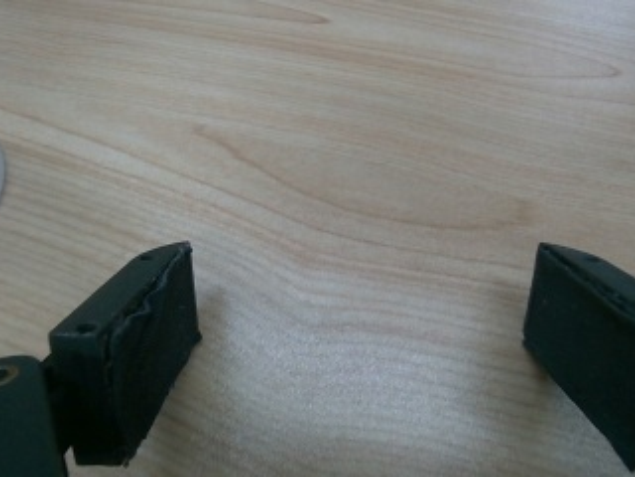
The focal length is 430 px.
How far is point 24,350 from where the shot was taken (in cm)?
10.1

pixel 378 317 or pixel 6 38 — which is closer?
pixel 378 317

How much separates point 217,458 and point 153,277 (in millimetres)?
44

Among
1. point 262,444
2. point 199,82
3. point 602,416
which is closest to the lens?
point 602,416

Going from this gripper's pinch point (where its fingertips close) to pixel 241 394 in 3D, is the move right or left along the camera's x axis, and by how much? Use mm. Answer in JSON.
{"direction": "left", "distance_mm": 28}

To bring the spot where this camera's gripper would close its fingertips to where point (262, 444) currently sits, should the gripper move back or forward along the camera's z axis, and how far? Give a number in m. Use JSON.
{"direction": "back", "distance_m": 0.020}

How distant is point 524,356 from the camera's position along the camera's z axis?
0.326 feet

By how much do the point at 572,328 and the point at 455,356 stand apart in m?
0.03

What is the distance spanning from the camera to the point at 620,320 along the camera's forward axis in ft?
0.20

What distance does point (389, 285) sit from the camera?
0.11 meters

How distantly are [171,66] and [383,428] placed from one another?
0.13m

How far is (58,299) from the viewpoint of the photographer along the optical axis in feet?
0.35

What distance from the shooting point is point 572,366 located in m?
0.07

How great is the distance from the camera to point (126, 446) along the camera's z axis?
0.06m

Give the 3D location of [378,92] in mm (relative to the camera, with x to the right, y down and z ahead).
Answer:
(19, -46, 137)

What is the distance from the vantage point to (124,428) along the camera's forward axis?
0.06m

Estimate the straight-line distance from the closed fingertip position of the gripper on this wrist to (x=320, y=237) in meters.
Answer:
0.01

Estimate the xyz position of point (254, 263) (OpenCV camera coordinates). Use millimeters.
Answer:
(-16, 6, 111)

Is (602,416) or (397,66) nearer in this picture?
(602,416)

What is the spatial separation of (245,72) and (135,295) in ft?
0.32

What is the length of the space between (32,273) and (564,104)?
0.527 feet

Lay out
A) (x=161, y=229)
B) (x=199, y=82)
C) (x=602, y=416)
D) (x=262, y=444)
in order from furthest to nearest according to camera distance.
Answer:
1. (x=199, y=82)
2. (x=161, y=229)
3. (x=262, y=444)
4. (x=602, y=416)

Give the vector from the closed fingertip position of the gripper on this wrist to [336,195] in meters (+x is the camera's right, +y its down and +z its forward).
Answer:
(-0.005, -0.018, 0.007)

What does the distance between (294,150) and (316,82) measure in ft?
0.09

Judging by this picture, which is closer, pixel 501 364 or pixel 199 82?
pixel 501 364

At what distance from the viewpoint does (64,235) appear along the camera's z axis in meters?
0.12

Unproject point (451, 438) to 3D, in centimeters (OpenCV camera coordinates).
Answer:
(2.9, 4.3, 9.2)
